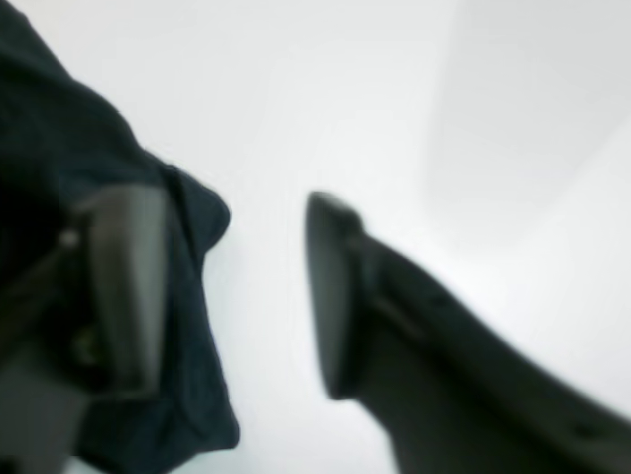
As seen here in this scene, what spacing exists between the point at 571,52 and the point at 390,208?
16.1 centimetres

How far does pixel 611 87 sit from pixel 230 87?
0.235 meters

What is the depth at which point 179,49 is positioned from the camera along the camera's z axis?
207 mm

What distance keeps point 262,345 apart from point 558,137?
20.5 cm

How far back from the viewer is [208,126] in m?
0.206

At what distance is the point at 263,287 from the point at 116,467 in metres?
0.088

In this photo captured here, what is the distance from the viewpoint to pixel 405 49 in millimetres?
261

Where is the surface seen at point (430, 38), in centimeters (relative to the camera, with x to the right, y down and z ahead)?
(5.6, -10.0, 26.9)

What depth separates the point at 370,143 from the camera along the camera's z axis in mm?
240

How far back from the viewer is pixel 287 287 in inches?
8.23

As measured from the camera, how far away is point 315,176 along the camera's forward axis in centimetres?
22.4

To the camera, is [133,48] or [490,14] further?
[490,14]

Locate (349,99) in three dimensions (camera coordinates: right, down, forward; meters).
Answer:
(0.014, -0.064, 0.240)

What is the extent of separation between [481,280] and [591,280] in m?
0.072

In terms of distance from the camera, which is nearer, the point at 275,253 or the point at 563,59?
the point at 275,253

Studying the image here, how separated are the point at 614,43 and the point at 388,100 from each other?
17.1 cm

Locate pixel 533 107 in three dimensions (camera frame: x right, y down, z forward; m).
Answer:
(0.115, -0.069, 0.292)

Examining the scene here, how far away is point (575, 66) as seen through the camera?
0.313 meters

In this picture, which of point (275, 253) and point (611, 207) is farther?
point (611, 207)

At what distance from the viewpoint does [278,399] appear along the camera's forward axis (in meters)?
0.199

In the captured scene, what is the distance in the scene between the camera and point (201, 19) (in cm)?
21.4
